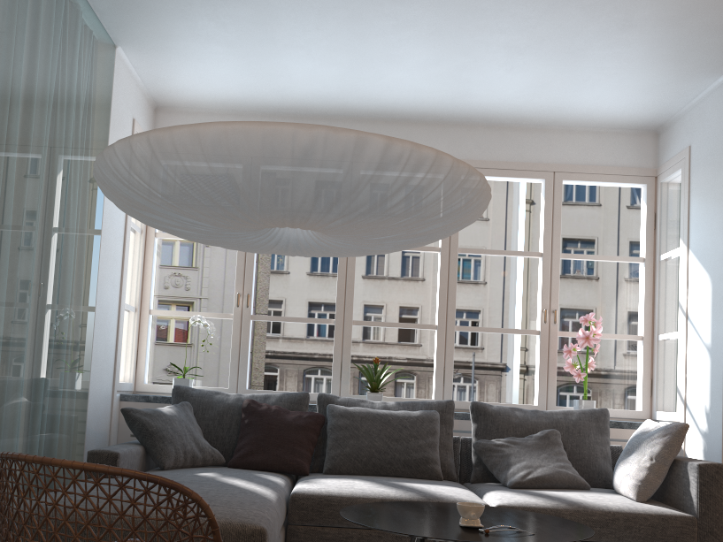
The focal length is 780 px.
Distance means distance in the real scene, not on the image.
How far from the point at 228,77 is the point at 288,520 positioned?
274cm

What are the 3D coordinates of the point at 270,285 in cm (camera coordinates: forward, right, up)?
(6278, -734, -115)

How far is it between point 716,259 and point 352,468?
2.37 metres

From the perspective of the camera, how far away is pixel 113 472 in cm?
139

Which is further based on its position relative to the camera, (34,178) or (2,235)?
(34,178)

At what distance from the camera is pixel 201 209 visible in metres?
2.62

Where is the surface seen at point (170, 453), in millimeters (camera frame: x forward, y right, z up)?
(3980, -996, -948)

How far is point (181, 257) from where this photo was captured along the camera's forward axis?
63206mm

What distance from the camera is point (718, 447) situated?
4312mm

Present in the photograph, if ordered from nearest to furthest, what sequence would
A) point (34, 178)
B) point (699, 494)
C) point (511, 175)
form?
point (34, 178) < point (699, 494) < point (511, 175)

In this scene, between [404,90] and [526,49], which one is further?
[404,90]

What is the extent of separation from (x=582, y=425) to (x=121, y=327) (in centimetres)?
283

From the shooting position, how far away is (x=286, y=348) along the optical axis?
61.6m

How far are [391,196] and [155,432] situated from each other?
7.27 feet

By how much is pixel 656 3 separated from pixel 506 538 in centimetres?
273

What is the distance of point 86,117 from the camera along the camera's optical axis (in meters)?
4.04

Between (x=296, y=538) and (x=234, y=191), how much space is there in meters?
1.86

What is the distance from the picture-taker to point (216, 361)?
6136 centimetres

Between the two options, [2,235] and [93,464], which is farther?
[2,235]

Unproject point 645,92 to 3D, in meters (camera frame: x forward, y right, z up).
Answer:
(4.88, 1.70, 1.07)

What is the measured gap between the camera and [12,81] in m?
3.14

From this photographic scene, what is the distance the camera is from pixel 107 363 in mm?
4532

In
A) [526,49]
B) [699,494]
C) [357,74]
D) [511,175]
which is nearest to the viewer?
[699,494]
